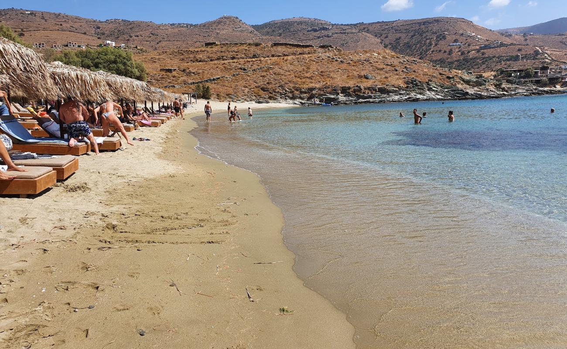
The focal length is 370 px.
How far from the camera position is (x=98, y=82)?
1157 cm

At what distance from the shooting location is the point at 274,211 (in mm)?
5504

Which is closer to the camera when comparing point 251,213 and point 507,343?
point 507,343

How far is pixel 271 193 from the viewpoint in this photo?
6590 millimetres

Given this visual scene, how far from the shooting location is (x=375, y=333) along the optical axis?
2.69 metres

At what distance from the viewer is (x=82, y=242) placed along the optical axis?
12.4 ft

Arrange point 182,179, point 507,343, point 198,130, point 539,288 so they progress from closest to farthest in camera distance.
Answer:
1. point 507,343
2. point 539,288
3. point 182,179
4. point 198,130

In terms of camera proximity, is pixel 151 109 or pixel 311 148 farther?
pixel 151 109

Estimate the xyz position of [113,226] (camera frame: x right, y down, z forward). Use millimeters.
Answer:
(-1978, 602, 4305)

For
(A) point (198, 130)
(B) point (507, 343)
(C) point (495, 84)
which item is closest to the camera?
(B) point (507, 343)

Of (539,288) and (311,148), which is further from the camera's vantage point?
(311,148)

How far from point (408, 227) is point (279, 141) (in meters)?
10.7

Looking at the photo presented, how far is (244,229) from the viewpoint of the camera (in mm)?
4633

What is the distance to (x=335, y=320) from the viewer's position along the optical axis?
284cm

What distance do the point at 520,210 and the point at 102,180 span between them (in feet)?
21.8

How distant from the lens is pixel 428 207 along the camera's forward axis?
570 cm

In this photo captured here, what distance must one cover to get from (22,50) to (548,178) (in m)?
10.8

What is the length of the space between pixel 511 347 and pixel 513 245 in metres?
2.08

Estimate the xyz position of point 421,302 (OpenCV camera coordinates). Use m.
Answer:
(1.14, 1.06, 3.05)

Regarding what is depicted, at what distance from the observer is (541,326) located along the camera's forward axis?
273 centimetres

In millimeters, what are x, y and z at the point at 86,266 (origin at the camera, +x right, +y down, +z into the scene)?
(-1748, 817, 3275)

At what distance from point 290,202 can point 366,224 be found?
1472 millimetres

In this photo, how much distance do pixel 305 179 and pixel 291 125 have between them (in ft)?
51.2
